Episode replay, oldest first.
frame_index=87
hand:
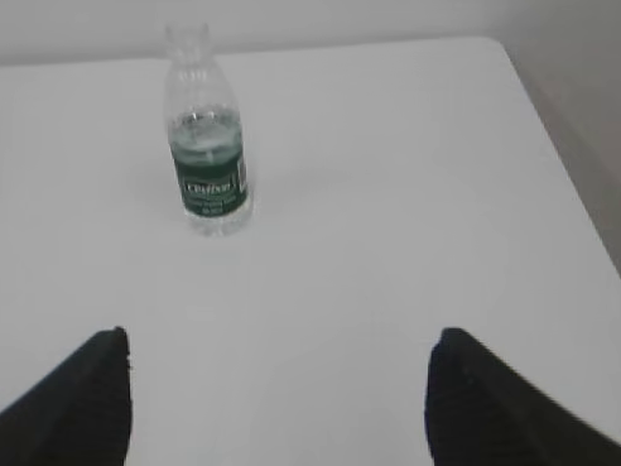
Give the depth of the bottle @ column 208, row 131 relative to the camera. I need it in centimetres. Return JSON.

{"estimate_cm": 44.9}

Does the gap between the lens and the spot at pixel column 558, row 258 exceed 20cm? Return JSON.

{"estimate": true}

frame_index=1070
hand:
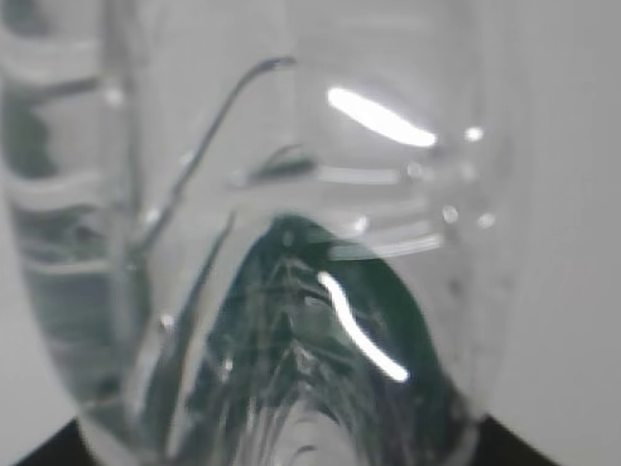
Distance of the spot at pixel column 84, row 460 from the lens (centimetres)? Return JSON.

{"estimate_cm": 7.4}

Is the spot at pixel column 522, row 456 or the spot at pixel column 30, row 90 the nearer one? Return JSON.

{"estimate": "spot at pixel column 522, row 456"}

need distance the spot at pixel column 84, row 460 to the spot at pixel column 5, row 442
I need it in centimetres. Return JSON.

{"estimate_cm": 31.8}

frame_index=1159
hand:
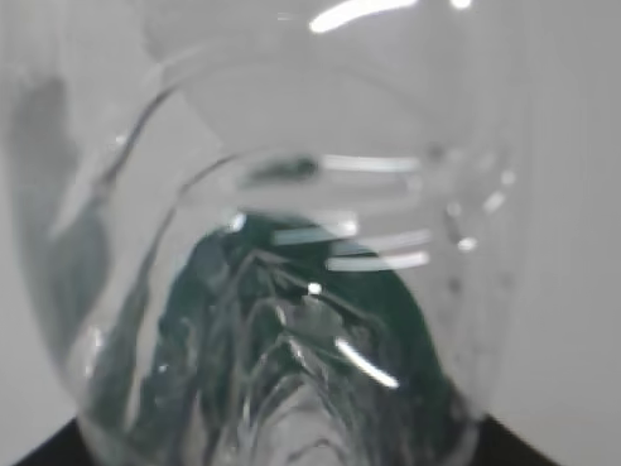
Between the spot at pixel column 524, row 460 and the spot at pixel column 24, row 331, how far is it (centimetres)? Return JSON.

{"estimate_cm": 28.8}

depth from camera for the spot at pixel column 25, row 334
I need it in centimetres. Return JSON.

{"estimate_cm": 30.9}

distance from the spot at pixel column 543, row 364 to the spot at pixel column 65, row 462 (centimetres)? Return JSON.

{"estimate_cm": 33.2}

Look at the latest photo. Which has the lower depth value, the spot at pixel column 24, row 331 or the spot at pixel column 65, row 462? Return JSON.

{"estimate": "spot at pixel column 65, row 462"}

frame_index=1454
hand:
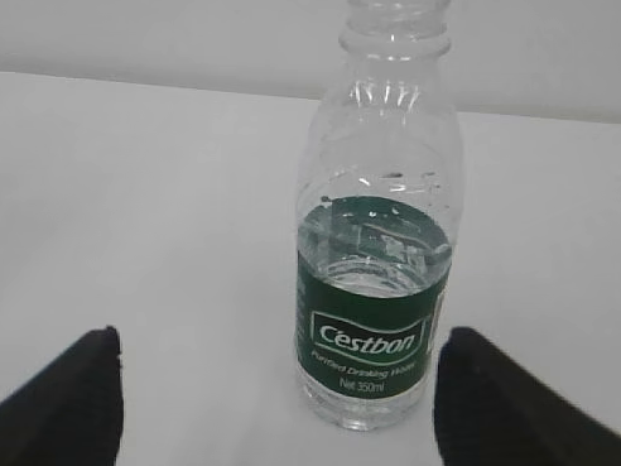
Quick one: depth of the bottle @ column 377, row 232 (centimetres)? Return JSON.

{"estimate_cm": 20.2}

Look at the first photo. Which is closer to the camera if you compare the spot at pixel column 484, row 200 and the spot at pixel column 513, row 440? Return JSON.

{"estimate": "spot at pixel column 513, row 440"}

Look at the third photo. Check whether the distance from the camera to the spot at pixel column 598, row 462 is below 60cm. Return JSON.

{"estimate": true}

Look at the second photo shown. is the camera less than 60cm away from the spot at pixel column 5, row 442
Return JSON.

{"estimate": true}

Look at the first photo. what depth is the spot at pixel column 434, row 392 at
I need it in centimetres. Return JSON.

{"estimate_cm": 11.5}

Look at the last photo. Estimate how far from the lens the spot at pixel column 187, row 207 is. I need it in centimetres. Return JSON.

{"estimate_cm": 38.3}

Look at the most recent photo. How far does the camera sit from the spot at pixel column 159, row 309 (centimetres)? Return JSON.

{"estimate_cm": 30.9}

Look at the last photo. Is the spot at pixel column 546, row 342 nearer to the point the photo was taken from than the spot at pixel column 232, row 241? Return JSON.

{"estimate": true}

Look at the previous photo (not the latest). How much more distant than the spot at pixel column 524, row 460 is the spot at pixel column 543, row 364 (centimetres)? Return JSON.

{"estimate_cm": 28.4}

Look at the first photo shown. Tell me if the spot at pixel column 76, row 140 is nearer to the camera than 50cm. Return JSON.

{"estimate": false}

